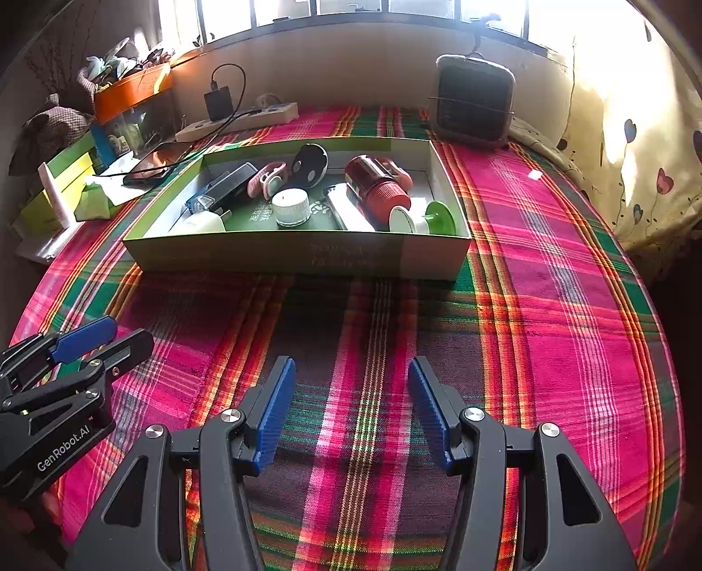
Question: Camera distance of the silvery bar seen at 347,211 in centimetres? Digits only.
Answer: 18.7

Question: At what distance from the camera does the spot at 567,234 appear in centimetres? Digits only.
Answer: 18.9

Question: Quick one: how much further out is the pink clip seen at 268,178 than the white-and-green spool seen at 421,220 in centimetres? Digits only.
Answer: 6.0

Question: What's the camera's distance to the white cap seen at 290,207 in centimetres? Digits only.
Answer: 17.9

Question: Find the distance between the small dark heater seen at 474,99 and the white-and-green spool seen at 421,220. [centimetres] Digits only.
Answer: 26.3

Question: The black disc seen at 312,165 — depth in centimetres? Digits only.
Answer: 21.5

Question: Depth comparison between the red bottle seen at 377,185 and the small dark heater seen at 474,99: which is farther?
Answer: small dark heater

